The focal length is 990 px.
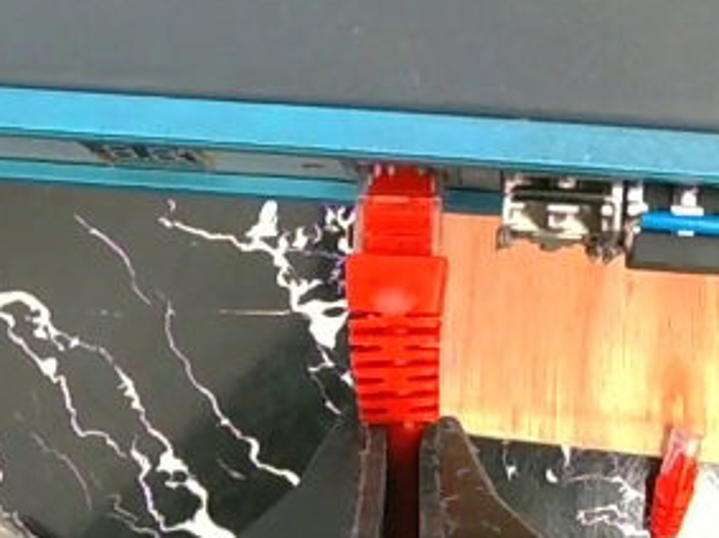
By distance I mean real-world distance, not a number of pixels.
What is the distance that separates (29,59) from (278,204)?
12.10 inches

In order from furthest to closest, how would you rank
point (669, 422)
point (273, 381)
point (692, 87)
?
point (273, 381), point (669, 422), point (692, 87)

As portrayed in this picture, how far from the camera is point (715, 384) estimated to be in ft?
1.240

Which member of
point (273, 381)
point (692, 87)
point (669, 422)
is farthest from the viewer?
point (273, 381)

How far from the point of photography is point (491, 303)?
0.399m

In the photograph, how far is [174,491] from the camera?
41.6cm

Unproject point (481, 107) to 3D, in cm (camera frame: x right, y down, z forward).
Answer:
(1.4, -1.9, 11.6)

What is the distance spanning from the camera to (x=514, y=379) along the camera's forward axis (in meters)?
0.392

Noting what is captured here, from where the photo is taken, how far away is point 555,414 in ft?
1.271

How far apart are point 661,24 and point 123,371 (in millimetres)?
352

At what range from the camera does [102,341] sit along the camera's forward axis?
0.435 m

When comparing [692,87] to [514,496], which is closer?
[692,87]

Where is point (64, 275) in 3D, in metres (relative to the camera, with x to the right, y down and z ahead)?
(-0.129, 0.003, 0.444)

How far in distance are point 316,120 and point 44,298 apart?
352mm

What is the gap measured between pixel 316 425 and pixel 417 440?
0.290m

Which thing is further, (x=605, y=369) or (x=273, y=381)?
(x=273, y=381)

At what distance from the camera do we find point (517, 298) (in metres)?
0.398

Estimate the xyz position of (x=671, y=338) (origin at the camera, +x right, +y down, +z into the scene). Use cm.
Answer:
(12.4, 2.8, 38.4)

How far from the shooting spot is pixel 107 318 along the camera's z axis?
43.7cm

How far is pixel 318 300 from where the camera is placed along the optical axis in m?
0.423

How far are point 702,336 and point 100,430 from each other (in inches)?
9.96

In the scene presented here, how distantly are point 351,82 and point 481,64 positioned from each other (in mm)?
16

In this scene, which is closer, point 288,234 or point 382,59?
point 382,59
